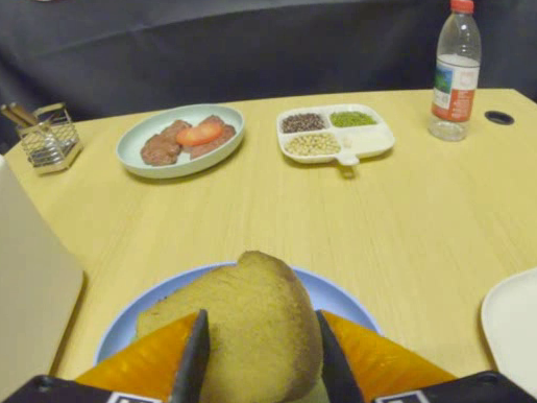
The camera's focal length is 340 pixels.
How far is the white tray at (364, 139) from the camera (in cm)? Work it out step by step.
Actual size ≈ 16.7 cm
Edge pixels: (277, 134), (393, 134)
Size in pixels = 393 − 277 = 116 px
Distance from the camera = focal length × actual size ÷ size in pixels = 340 × 16.7 ÷ 116 = 48.9 cm
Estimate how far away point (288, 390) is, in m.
0.10
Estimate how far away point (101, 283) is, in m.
0.28
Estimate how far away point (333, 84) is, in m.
0.75
